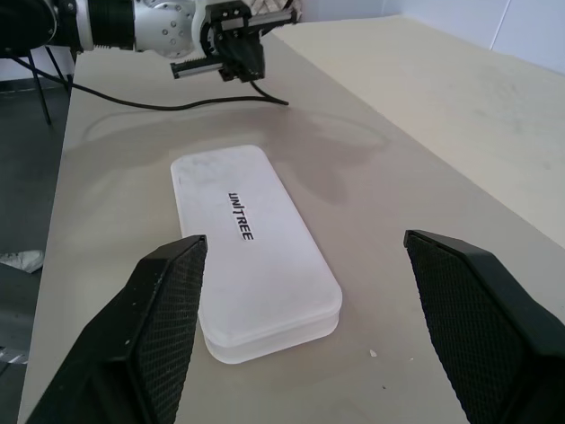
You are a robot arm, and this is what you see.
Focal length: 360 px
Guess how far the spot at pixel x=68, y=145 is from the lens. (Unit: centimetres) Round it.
39 centimetres
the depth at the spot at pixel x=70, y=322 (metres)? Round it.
0.23 metres
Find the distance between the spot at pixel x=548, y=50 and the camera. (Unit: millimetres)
614 millimetres
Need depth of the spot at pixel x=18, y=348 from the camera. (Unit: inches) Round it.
17 inches
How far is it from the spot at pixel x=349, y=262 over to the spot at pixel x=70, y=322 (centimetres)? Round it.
20 centimetres
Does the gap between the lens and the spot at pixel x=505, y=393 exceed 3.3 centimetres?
yes
